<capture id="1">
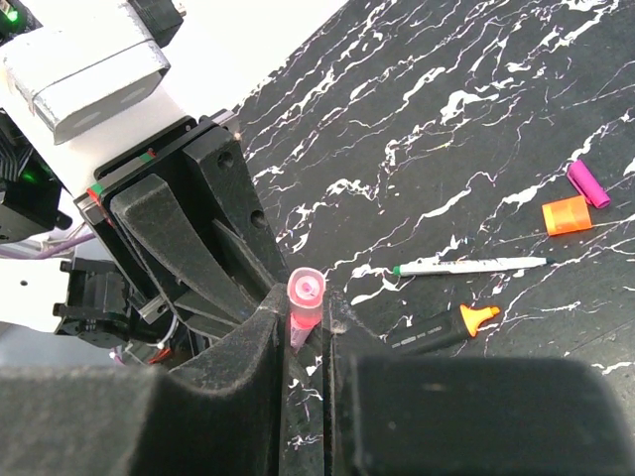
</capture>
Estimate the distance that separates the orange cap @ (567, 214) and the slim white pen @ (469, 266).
8.4 cm
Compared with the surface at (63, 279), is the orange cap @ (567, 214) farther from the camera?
No
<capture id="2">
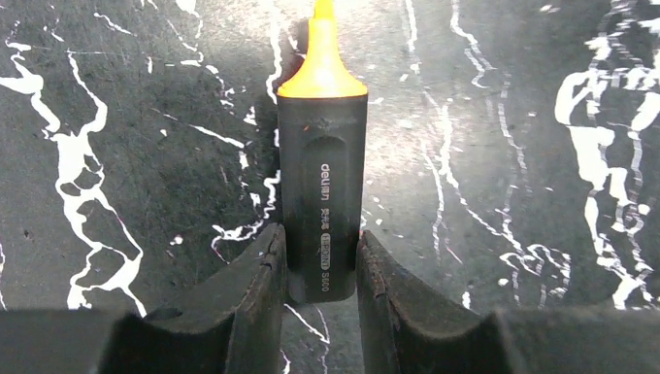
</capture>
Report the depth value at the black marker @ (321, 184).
12.9 cm
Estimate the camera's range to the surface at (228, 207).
15.2 cm
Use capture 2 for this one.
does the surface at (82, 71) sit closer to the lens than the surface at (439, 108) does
Yes
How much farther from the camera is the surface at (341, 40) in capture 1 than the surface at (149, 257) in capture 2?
40.8 cm
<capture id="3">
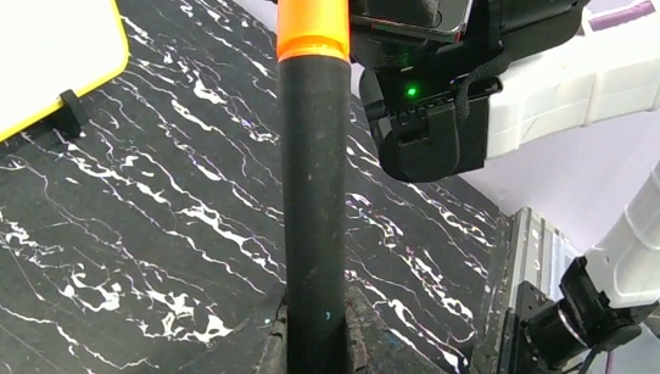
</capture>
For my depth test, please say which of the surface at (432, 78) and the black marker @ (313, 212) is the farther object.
The surface at (432, 78)
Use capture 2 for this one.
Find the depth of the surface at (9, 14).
12.4 cm
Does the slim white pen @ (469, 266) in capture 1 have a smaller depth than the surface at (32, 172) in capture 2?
No
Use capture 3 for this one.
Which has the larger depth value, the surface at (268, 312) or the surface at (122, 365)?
The surface at (122, 365)
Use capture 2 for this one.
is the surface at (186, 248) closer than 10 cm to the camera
No
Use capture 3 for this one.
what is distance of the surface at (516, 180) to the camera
83.6 cm
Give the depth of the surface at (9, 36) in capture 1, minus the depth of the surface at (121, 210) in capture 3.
-26.2 cm
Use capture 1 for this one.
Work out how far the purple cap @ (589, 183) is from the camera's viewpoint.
32.5 cm
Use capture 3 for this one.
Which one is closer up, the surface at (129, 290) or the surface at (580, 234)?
The surface at (129, 290)
